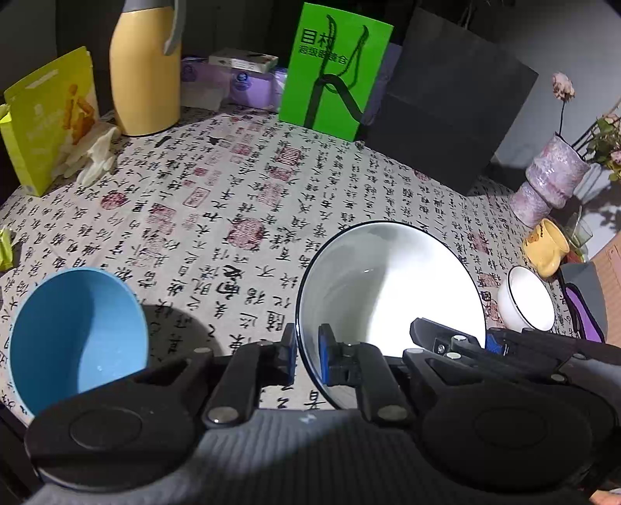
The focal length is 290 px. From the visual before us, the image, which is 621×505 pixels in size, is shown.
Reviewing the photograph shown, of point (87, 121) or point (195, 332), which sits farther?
point (87, 121)

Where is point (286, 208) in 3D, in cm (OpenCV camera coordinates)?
(-3.3, -7.4, 42.0)

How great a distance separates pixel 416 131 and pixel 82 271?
60.4 centimetres

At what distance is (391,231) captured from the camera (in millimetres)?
174

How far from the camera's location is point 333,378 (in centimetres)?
10.0

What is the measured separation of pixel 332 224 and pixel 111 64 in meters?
0.51

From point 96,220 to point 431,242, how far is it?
0.41 metres

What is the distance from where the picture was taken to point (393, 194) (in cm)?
50.6

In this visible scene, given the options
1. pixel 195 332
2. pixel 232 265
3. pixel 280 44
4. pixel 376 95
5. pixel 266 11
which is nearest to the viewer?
pixel 195 332

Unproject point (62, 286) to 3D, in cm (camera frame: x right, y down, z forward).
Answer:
(-24.0, 2.6, 20.6)

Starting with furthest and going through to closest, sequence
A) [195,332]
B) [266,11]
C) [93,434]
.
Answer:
[266,11] → [195,332] → [93,434]

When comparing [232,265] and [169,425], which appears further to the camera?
[232,265]

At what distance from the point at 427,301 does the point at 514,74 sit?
51.3cm

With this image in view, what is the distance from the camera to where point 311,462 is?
4.5 cm

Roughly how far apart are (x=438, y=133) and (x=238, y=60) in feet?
1.46

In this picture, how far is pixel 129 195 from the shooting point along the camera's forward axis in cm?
36.9

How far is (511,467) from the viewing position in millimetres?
34

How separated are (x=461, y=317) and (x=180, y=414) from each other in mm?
171

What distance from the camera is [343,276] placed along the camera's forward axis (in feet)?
0.59

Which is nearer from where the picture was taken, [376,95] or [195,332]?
[195,332]

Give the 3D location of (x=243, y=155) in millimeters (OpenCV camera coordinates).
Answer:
(-116, -182, 481)

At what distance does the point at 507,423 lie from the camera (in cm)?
4.6

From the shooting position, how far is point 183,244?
340mm
